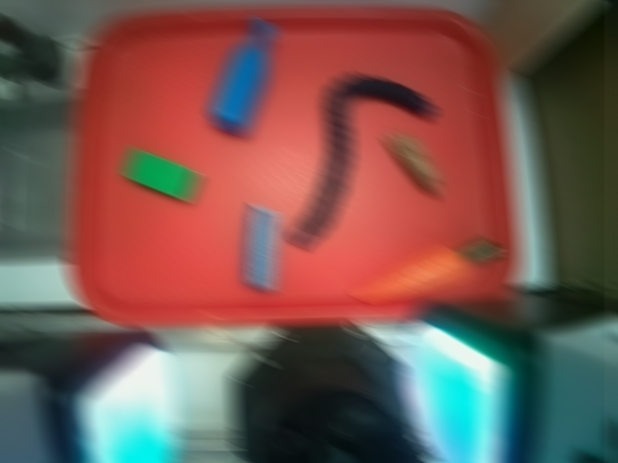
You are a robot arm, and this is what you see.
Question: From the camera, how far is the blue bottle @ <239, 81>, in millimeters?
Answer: approx. 277 millimetres

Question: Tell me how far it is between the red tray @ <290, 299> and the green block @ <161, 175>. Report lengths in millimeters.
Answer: approx. 164 millimetres

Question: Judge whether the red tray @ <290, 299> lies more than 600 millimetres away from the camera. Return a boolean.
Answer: false

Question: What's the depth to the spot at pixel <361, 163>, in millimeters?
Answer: approx. 303 millimetres

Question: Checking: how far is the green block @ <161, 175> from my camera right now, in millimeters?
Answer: approx. 289 millimetres

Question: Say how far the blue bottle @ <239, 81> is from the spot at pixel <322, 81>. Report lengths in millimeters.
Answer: approx. 83 millimetres

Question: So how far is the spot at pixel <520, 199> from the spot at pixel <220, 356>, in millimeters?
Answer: approx. 334 millimetres

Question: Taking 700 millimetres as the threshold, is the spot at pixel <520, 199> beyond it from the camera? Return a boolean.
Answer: false

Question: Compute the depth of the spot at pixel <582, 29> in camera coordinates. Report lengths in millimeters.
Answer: approx. 235 millimetres

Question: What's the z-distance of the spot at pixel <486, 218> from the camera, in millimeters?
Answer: approx. 303 millimetres

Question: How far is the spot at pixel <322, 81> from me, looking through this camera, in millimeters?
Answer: approx. 308 millimetres

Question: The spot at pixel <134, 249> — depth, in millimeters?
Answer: approx. 292 millimetres

